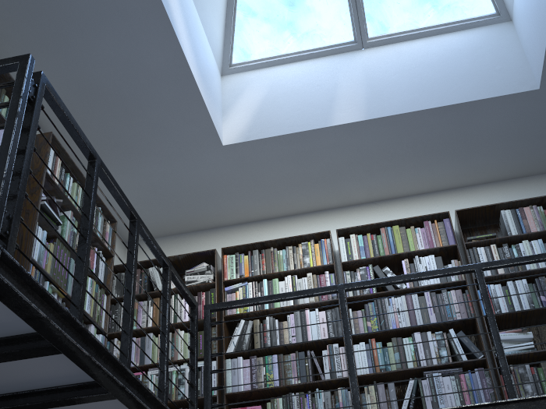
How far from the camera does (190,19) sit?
4548 millimetres

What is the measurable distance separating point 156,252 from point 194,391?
0.87m

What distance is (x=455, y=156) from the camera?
5.22m

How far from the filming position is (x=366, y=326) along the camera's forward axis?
4.82 metres

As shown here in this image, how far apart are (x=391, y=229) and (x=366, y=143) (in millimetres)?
687

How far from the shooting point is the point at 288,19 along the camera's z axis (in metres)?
5.15

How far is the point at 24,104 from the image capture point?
2.47 m

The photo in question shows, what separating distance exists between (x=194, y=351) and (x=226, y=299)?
1.02 metres

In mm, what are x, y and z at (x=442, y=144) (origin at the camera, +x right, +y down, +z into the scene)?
(1258, -446, 5094)

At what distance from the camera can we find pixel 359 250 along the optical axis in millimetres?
5156

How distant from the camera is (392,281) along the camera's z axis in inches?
166

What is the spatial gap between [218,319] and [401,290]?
134 centimetres

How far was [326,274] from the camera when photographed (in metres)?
5.09

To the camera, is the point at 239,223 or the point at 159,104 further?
the point at 239,223

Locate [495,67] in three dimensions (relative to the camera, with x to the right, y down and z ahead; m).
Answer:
(1.58, -0.97, 4.83)

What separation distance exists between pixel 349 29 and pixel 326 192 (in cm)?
128

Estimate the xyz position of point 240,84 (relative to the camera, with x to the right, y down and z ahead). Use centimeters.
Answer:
(-25, -92, 525)

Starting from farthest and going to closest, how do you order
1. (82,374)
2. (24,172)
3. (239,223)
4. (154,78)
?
(239,223) → (154,78) → (82,374) → (24,172)

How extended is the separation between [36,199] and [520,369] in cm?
314

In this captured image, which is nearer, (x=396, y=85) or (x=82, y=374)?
(x=82, y=374)

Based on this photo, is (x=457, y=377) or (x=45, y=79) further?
(x=457, y=377)

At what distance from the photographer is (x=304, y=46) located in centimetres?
525

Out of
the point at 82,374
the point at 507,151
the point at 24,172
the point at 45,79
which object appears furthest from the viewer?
the point at 507,151
